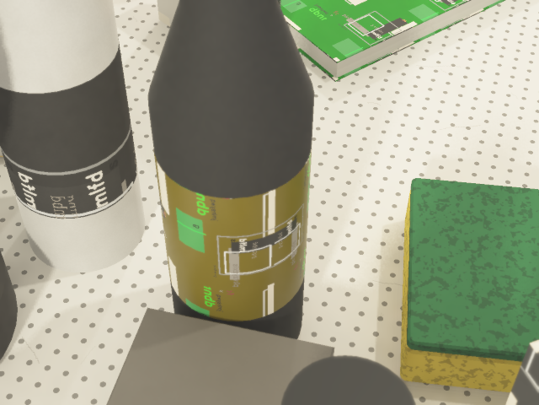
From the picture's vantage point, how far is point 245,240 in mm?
333

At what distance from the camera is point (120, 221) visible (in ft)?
1.40

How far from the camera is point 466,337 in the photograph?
0.38m

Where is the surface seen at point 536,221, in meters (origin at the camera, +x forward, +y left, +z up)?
(0.420, -0.126, -0.009)

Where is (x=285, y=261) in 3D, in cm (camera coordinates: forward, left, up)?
(35.4, -0.7, -2.3)

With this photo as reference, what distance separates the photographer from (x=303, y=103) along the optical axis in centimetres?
30.7

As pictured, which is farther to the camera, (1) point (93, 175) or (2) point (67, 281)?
(2) point (67, 281)

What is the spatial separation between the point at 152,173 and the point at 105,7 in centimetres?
14.7

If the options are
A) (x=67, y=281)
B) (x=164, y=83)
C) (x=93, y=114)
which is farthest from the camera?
(x=67, y=281)

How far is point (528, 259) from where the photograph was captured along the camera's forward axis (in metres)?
0.40

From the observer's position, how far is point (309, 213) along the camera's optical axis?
0.47 m

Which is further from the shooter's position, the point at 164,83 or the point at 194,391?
the point at 194,391

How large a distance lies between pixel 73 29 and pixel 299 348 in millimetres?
153

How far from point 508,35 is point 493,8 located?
2.9 centimetres

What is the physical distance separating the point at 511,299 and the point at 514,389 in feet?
0.56

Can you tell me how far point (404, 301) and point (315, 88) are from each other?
17.3 centimetres

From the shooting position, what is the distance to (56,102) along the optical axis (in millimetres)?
358

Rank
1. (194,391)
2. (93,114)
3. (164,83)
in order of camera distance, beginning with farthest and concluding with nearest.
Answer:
1. (93,114)
2. (194,391)
3. (164,83)

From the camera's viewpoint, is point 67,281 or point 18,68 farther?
point 67,281

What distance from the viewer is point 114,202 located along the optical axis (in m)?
0.41

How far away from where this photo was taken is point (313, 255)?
446 mm

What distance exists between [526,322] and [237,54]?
184 mm

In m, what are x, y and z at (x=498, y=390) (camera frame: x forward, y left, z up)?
(0.391, -0.101, -0.083)
